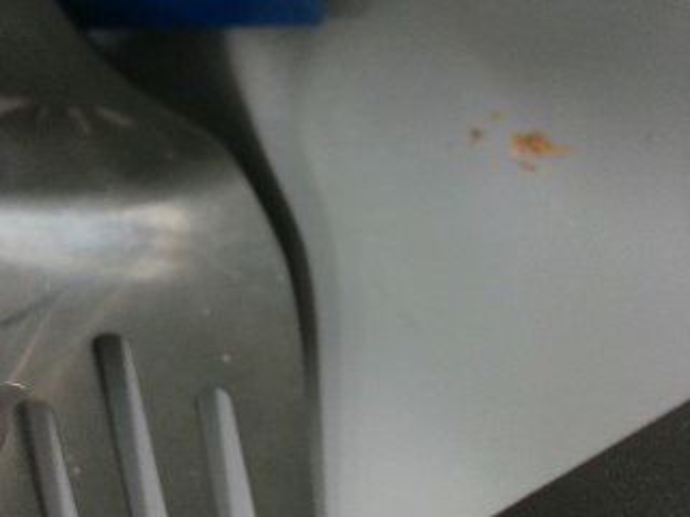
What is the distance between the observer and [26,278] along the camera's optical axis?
0.072m

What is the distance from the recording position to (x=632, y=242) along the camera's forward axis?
7.8 centimetres

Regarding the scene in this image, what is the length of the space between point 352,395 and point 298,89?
1.50 inches

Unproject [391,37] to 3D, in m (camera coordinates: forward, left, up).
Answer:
(0.069, -0.004, 0.023)

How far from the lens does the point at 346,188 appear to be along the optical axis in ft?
0.243

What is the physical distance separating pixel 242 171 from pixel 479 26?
0.029 meters

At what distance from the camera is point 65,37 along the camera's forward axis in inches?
2.55

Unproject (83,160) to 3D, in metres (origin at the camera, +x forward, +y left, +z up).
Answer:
(0.068, 0.028, 0.010)

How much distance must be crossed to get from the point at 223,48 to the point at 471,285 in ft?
0.126

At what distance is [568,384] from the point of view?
0.084 metres

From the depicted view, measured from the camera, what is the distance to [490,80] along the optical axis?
0.071m

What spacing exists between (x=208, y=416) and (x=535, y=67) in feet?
0.180

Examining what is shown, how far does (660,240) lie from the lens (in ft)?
0.255

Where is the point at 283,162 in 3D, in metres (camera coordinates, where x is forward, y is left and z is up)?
(0.073, 0.008, 0.010)

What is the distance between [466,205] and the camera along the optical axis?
0.075 metres

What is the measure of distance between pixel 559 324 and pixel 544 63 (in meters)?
0.031

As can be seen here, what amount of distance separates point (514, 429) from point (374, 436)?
0.018 metres

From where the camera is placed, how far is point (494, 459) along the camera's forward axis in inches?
3.46
